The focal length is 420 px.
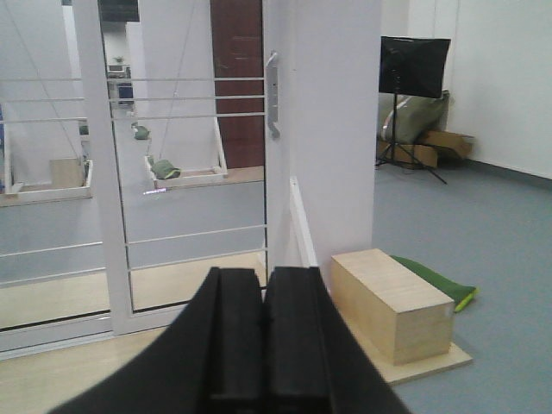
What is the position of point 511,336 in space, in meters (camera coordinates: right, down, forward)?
(0.974, 0.600, 1.743)

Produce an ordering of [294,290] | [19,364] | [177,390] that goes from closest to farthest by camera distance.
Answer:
[177,390], [294,290], [19,364]

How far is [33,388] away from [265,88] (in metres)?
1.291

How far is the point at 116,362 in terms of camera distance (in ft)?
4.924

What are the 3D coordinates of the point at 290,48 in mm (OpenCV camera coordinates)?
(84, -531, 1642)

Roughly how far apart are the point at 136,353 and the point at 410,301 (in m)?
1.001

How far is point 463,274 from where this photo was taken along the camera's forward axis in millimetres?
2308

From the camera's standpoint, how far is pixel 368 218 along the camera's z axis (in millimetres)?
1910

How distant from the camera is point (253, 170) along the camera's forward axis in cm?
169.9

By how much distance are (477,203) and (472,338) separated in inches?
79.45

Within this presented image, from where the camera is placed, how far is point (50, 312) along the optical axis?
61.55 inches

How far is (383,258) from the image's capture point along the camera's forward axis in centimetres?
189.6

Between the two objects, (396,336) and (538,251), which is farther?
(538,251)

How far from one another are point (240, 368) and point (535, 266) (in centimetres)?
274.5

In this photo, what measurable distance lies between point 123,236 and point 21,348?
0.520m

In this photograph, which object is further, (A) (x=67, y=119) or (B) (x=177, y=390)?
(A) (x=67, y=119)

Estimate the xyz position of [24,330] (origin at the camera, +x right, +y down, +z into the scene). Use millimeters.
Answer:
(-863, 507, 1530)

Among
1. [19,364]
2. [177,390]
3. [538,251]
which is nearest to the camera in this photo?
[177,390]

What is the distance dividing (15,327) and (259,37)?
4.496 ft

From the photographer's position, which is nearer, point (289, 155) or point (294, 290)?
point (294, 290)

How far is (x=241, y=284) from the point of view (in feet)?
0.353

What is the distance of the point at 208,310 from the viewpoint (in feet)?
0.312

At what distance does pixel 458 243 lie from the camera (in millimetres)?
2716
